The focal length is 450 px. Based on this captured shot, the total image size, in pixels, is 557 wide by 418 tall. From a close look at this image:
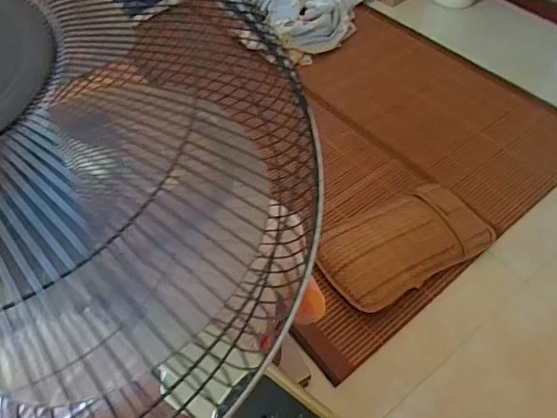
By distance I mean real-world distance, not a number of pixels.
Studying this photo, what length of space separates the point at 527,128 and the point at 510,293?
62.2 centimetres

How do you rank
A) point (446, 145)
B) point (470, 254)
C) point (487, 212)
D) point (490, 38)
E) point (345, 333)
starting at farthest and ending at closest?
point (490, 38)
point (446, 145)
point (487, 212)
point (470, 254)
point (345, 333)

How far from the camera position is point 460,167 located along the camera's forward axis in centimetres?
131.8

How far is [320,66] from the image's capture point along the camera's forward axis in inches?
69.75

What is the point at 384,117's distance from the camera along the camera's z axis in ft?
5.166

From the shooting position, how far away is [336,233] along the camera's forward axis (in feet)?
3.904

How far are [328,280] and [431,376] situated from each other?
299 mm

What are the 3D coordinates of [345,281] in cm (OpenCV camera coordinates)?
(15.6, 17.0, 104.5)

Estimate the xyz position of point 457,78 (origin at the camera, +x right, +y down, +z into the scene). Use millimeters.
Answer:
(628, -457, 1570)

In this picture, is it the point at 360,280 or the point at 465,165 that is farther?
the point at 465,165

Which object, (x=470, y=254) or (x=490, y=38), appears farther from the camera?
(x=490, y=38)

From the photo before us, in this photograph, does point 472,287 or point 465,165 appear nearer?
point 472,287

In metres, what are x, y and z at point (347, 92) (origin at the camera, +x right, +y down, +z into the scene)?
(0.261, -0.440, 1.684)

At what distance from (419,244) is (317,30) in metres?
0.969

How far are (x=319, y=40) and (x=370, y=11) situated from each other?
0.441 metres

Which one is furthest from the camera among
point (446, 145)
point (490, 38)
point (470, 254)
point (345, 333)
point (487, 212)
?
point (490, 38)

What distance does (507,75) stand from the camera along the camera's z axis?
181.7 cm

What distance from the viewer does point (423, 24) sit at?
216.6cm

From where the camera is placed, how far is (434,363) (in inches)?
37.96

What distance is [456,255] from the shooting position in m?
1.095

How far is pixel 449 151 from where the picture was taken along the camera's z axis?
4.477 ft

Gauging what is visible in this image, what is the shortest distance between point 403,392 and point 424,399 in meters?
0.044

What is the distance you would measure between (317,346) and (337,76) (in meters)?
1.134
